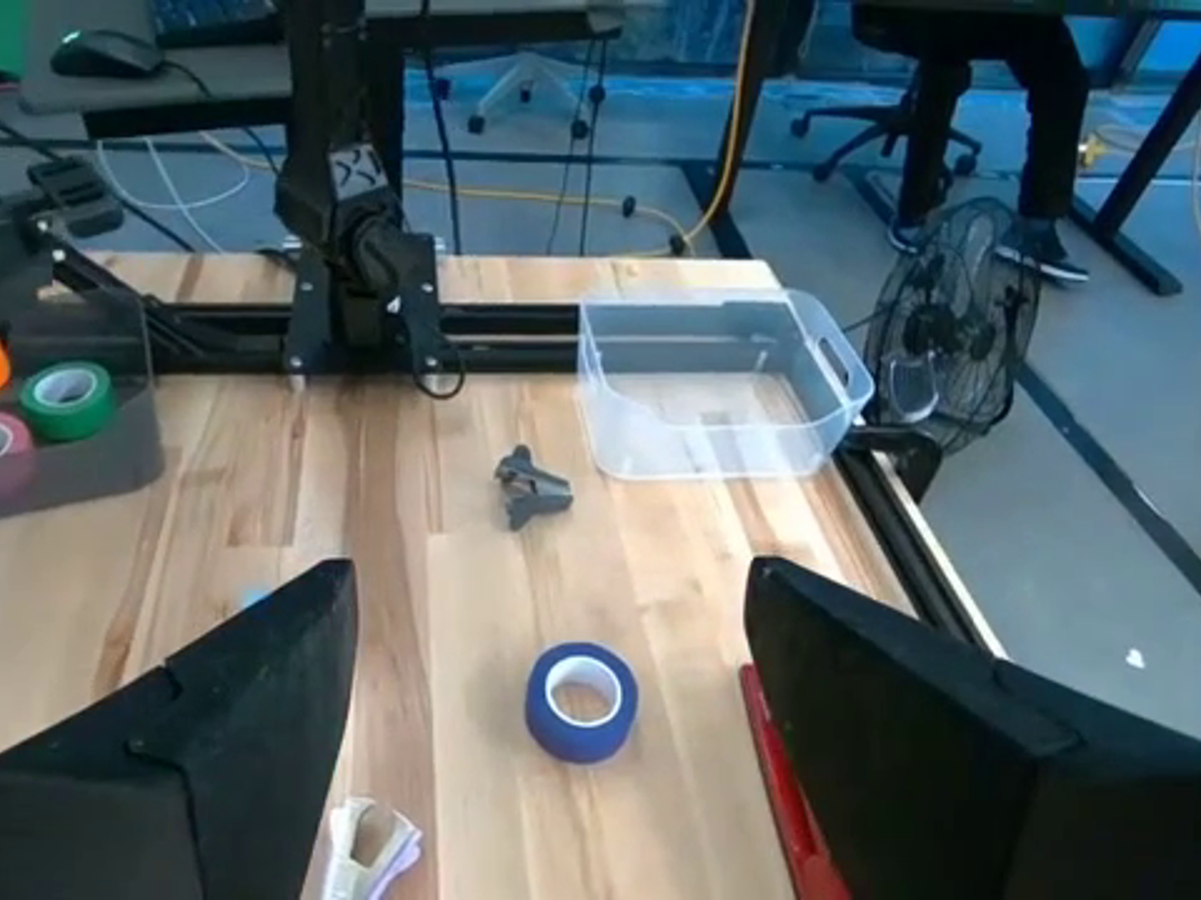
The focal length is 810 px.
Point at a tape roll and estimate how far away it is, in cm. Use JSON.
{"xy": [581, 741], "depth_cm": 43.2}
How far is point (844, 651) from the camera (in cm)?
8.2
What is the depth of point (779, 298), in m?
0.715
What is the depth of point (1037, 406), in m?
2.187
